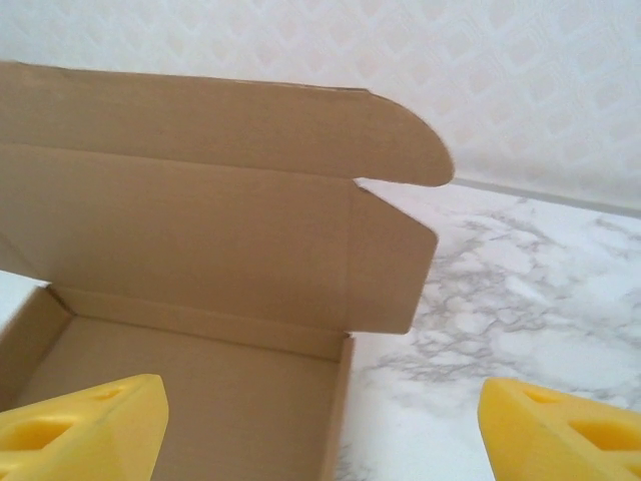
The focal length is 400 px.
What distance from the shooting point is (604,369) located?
1.117 ft

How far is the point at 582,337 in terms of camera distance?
0.36 meters

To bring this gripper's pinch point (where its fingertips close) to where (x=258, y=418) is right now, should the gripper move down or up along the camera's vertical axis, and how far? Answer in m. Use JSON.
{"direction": "down", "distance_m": 0.106}

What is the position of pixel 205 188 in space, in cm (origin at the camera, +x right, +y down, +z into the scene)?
(-6.2, -3.0, 21.3)

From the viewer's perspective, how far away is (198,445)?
30.6 centimetres

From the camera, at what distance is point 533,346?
35.6cm

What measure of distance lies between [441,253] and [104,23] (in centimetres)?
52.5

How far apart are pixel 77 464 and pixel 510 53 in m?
0.47

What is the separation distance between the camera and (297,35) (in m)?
0.45

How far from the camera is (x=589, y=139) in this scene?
44.4 cm

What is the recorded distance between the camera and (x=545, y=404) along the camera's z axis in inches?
2.98

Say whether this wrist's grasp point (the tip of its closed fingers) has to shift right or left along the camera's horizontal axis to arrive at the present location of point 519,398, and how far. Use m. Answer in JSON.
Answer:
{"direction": "right", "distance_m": 0.039}

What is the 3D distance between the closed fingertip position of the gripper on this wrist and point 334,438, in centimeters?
19.9

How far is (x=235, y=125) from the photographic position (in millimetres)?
174

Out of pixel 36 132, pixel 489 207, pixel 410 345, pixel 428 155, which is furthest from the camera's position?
pixel 489 207

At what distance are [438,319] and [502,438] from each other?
0.30m

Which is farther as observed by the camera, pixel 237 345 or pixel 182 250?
pixel 237 345

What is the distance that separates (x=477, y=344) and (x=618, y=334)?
0.13 metres

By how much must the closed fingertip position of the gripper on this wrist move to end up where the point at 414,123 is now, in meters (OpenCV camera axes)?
(0.037, -0.084, 0.064)

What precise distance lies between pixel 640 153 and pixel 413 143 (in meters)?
0.43

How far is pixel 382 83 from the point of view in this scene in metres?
0.47

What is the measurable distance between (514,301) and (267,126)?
1.060 feet

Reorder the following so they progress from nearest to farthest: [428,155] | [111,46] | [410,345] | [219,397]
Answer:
[428,155] < [219,397] < [410,345] < [111,46]

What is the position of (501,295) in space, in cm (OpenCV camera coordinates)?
(18.1, 5.1, 39.2)

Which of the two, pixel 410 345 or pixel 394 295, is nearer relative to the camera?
pixel 394 295

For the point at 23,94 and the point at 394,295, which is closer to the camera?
the point at 23,94

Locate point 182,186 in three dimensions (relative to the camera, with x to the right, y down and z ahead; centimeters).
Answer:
(-7.5, -3.1, 21.5)
